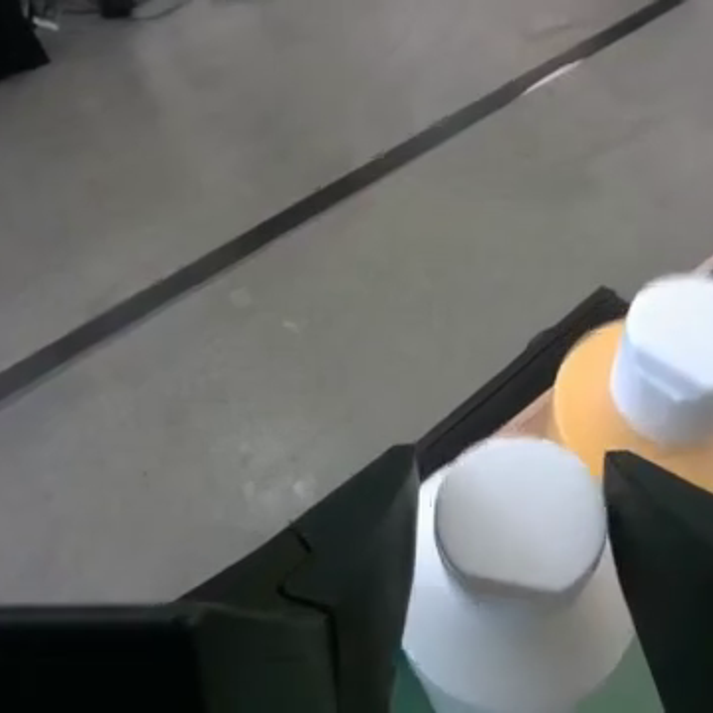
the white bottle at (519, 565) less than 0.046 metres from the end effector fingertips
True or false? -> true
